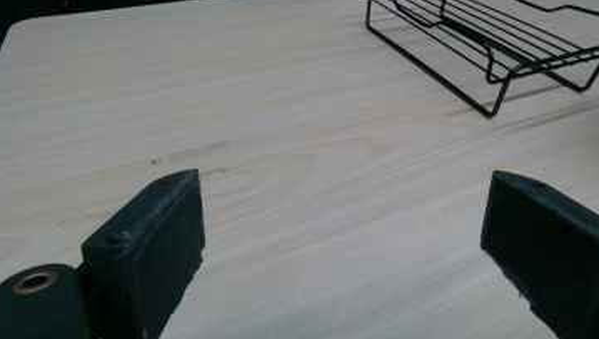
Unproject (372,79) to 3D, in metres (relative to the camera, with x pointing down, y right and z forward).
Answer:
(-0.082, 0.067, 0.325)

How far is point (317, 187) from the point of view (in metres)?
0.228

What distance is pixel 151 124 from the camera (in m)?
0.280

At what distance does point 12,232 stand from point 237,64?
0.221 m

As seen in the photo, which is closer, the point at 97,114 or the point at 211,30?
the point at 97,114

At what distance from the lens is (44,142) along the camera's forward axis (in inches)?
10.47

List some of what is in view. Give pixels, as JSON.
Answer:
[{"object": "wire rack", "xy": [493, 30]}]

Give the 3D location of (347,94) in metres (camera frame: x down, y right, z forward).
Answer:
(-0.064, 0.041, 0.307)

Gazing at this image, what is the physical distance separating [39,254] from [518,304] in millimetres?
246

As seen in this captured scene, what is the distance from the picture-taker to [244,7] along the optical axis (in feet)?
1.498

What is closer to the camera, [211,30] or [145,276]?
[145,276]

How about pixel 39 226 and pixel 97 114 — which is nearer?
pixel 39 226

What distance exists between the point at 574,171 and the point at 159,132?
292mm

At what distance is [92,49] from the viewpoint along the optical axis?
1.231ft

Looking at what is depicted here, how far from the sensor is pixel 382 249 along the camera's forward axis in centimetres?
19.5

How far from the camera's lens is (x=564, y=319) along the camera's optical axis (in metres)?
0.073

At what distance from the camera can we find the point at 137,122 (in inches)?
11.11

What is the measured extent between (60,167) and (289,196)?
6.14 inches
